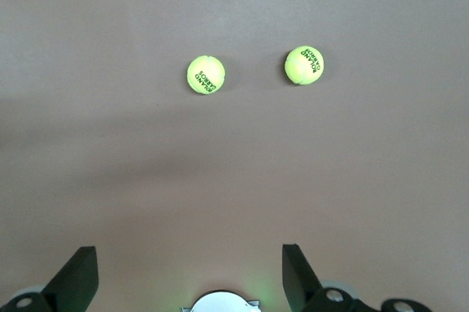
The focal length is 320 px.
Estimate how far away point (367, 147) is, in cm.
64.6
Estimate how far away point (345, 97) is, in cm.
62.0
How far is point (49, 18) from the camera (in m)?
0.574
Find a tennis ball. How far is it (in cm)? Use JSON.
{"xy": [305, 63], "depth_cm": 54.4}
